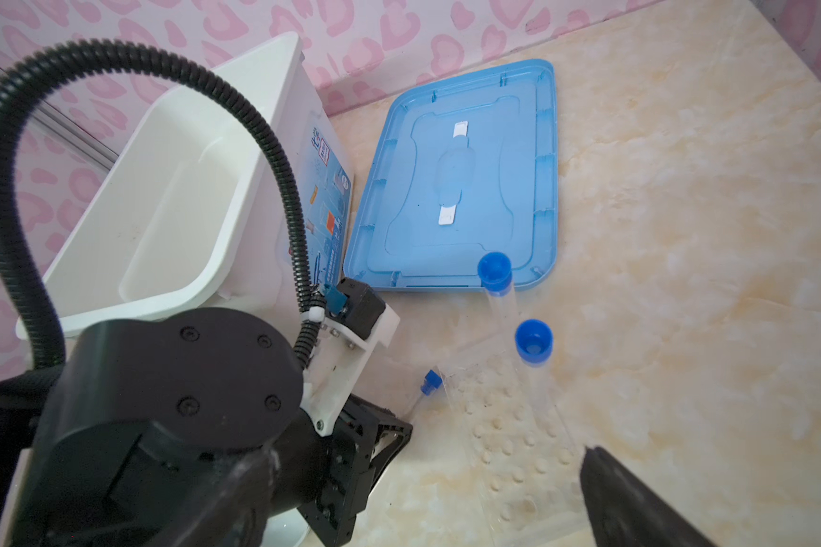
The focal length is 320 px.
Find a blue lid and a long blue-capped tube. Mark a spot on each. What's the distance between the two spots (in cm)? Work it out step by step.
Blue lid: pixel (460, 188), depth ≈ 39.5 cm
Long blue-capped tube: pixel (533, 336), depth ≈ 13.7 cm
Gap across the image ≈ 13.3 cm
Depth gap = 39.5 - 13.7 = 25.8 cm
Distance = √(gap across the image² + depth gap²) = √(13.3² + 25.8²) = 29.0 cm
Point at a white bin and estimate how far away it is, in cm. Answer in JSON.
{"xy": [179, 237], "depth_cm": 40.7}
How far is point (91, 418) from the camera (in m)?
0.09
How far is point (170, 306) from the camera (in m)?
0.21
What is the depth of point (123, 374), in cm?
9.7
